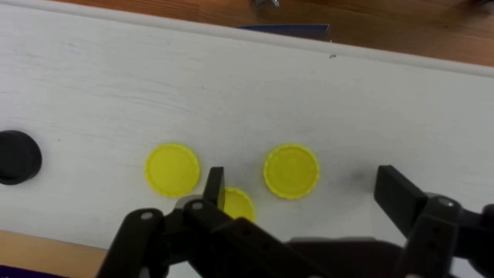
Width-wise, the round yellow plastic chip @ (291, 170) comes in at 3.2 cm.
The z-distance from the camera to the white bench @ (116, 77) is 16.0 cm.
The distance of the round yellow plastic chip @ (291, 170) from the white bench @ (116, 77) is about 11.3 cm.
